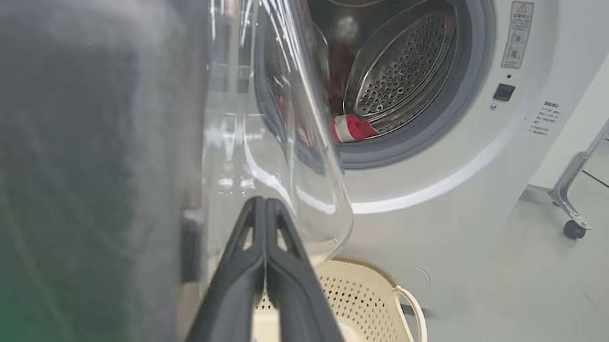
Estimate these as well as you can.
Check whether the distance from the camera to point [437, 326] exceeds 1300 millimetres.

No

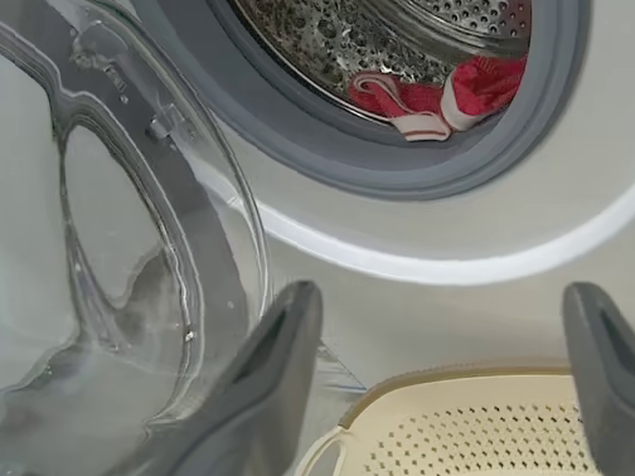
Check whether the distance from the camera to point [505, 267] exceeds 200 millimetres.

Yes

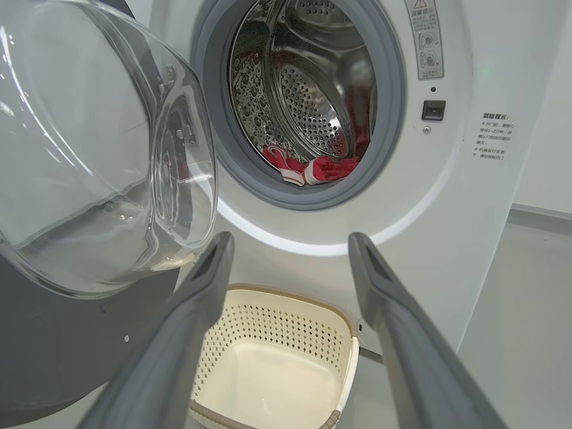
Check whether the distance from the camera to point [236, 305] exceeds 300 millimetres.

Yes

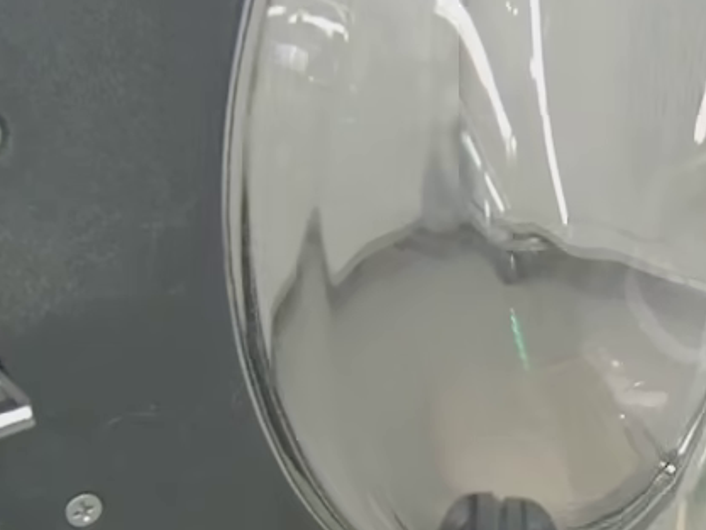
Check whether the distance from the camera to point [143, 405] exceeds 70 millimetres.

Yes

